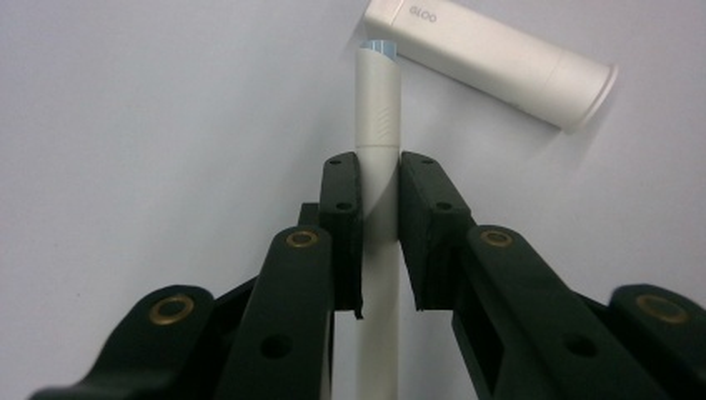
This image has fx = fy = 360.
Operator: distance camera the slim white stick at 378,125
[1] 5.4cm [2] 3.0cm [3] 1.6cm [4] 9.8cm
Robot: [4] 9.8cm
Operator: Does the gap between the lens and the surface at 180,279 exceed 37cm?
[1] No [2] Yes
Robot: [1] No
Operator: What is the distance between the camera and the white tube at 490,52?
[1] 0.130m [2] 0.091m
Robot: [1] 0.130m
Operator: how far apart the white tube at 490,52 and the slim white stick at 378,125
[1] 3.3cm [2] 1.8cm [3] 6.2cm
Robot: [3] 6.2cm
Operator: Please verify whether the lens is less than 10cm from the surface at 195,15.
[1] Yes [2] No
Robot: [2] No
